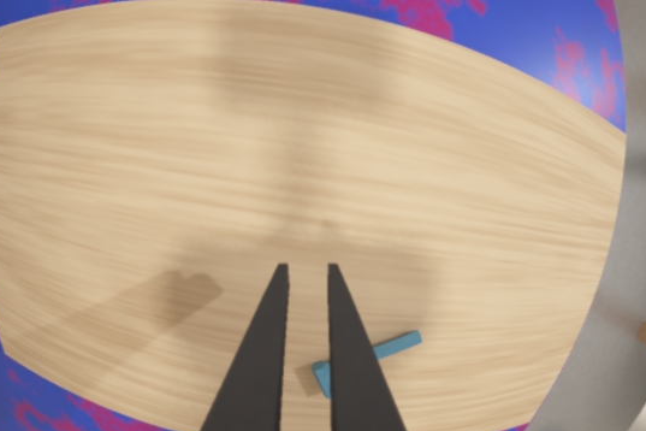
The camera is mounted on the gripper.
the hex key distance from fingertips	7 centimetres.
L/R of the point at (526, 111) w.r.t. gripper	Right.
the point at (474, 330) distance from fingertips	12 centimetres.
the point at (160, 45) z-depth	12 centimetres.
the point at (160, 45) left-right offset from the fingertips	Left: 7 centimetres.
